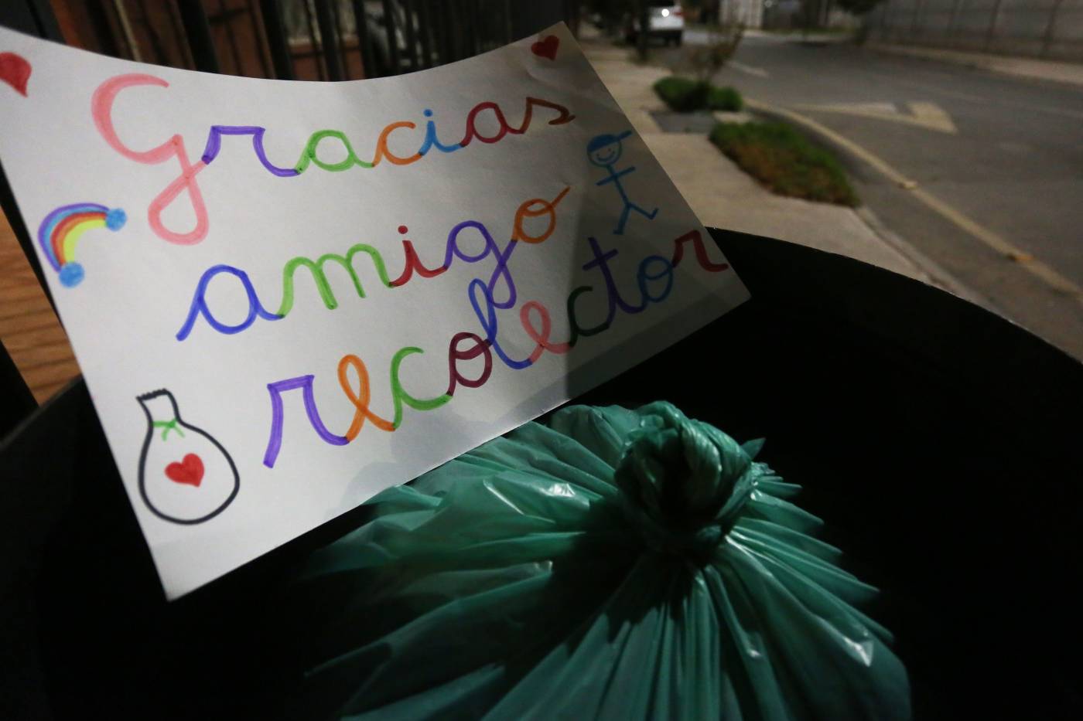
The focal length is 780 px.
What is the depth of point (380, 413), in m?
0.406
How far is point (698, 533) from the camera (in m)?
0.400
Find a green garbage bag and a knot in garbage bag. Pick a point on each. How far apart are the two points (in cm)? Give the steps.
Green garbage bag: pixel (595, 589), depth ~ 42.5 cm
Knot in garbage bag: pixel (684, 481), depth ~ 40.4 cm
Difference across the image ~ 7.7 cm
Depth difference = 42.5 - 40.4 = 2.1 cm
Distance = sqrt(difference across the image**2 + depth difference**2) = sqrt(7.7**2 + 2.1**2) = 8.0 cm
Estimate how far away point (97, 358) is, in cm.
34.3
